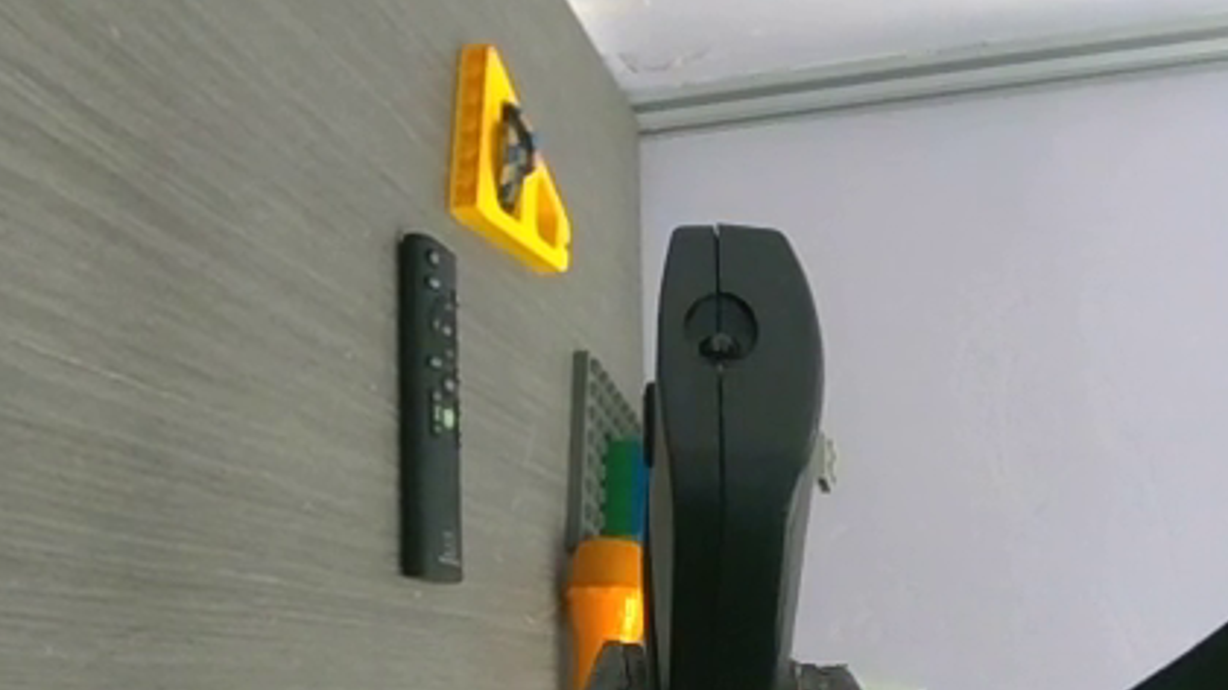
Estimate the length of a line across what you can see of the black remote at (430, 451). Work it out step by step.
True size ≈ 15.0 cm
Opposite edges: (427, 238), (432, 580)
Apparent size = √((432 - 427)² + (580 - 238)²) = 342 px
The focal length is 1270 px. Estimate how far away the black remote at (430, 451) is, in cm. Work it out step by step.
Distance from the camera = focal length · true size / apparent size = 1270 · 15.0 / 342 = 55.7 cm
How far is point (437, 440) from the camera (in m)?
0.551
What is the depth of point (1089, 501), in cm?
91.5
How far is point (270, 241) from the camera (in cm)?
45.1
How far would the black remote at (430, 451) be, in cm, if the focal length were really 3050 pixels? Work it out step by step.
Distance from the camera = focal length · true size / apparent size = 3050 · 15.0 / 342 = 133.8 cm
